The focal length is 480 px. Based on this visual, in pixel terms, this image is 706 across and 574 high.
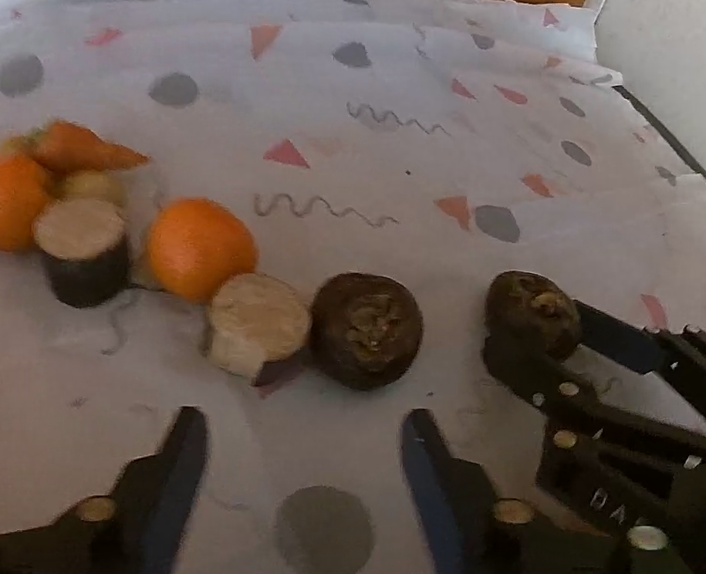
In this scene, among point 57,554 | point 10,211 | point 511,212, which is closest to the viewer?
point 57,554

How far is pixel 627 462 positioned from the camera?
11.3 cm

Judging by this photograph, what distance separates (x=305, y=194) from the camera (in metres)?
0.224

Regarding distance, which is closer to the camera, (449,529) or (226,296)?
(449,529)

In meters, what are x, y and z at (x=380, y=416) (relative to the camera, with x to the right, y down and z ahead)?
(0.010, 0.045, 0.161)

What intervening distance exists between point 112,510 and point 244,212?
15.4 cm

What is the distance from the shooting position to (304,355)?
168 millimetres

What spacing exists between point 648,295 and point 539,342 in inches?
5.31

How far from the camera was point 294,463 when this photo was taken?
142 mm

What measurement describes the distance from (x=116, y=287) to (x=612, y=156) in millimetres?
402

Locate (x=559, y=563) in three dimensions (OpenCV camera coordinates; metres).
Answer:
(0.035, 0.045, 0.063)

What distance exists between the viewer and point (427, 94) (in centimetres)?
32.7

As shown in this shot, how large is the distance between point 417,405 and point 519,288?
0.068 meters

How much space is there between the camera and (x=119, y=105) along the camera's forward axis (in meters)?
0.231

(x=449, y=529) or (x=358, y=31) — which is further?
(x=358, y=31)

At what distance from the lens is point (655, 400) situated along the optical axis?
201 mm

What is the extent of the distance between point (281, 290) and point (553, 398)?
0.099 m

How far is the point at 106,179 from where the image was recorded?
17.1 cm

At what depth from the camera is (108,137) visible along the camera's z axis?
0.213 metres

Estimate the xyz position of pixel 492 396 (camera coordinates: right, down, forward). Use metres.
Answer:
(0.056, 0.043, 0.180)

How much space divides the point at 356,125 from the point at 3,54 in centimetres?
25.5

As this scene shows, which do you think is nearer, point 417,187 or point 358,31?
point 417,187

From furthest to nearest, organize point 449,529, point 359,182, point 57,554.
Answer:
point 359,182, point 449,529, point 57,554
